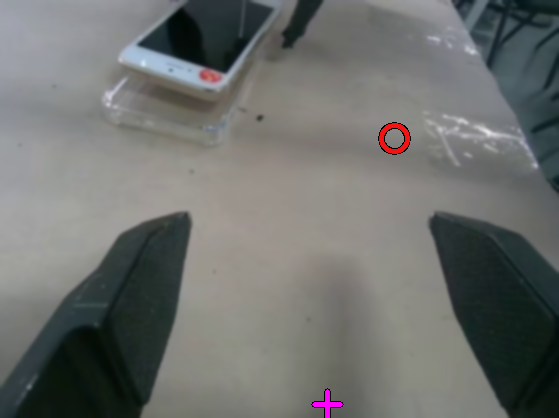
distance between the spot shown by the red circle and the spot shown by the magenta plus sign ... 0.14 m.
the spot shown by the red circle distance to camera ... 0.18 m.
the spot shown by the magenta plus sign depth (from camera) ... 0.10 m.
